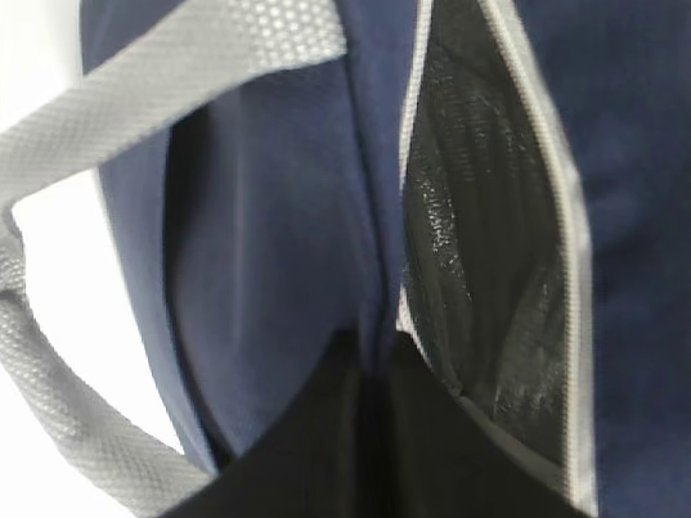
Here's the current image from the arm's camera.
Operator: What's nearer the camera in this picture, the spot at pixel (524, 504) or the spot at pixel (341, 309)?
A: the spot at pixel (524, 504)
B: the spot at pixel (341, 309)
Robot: A
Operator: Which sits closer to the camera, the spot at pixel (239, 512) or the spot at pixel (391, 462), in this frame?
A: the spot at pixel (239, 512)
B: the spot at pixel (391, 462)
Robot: A
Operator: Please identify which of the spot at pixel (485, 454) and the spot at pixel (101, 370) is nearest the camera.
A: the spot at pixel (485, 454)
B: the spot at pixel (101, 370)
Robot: A
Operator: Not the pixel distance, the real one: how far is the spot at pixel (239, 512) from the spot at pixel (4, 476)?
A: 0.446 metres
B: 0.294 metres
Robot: B
